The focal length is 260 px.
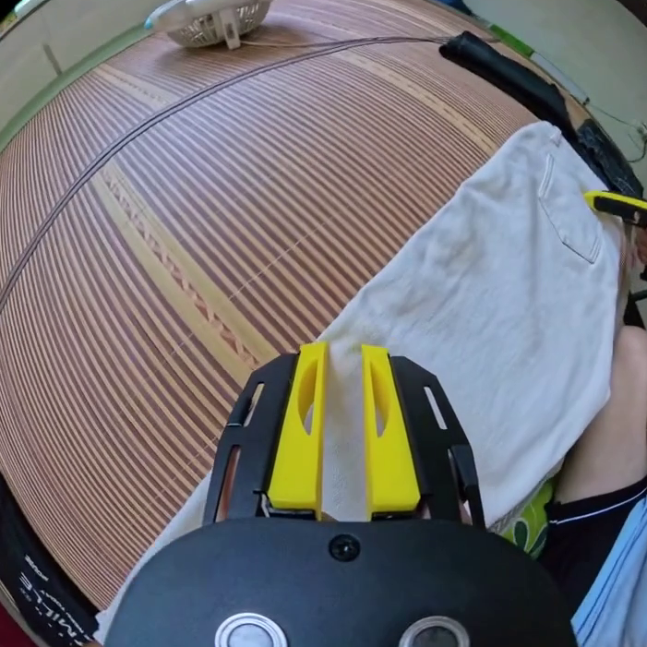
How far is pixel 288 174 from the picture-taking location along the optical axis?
0.260 m

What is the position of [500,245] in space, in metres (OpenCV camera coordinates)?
(0.201, -0.095, 0.252)

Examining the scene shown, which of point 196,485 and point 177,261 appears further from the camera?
point 177,261

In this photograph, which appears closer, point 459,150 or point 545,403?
point 545,403

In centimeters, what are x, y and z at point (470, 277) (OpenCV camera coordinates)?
(15.0, -5.0, 24.1)

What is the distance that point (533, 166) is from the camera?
27.2 centimetres

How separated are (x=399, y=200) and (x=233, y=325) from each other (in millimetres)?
218

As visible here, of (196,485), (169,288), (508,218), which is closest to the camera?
(196,485)

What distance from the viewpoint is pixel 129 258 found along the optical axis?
225 mm

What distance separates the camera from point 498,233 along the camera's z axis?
9.98 inches

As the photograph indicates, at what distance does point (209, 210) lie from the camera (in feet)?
0.796

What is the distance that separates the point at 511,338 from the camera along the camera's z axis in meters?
0.235

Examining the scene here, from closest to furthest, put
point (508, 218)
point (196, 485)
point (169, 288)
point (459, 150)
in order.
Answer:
1. point (196, 485)
2. point (169, 288)
3. point (508, 218)
4. point (459, 150)

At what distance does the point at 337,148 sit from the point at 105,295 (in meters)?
0.304

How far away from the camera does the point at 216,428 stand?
0.666ft

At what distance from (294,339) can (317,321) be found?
2.5cm

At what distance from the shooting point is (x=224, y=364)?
0.215m

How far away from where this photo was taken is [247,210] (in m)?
0.247

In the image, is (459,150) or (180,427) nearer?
(180,427)

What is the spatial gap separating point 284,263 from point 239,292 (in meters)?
0.049

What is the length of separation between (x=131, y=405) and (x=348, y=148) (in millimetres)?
361

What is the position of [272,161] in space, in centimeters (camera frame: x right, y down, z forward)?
(-5.8, -18.2, 26.2)

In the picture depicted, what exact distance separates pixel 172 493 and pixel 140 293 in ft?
0.628
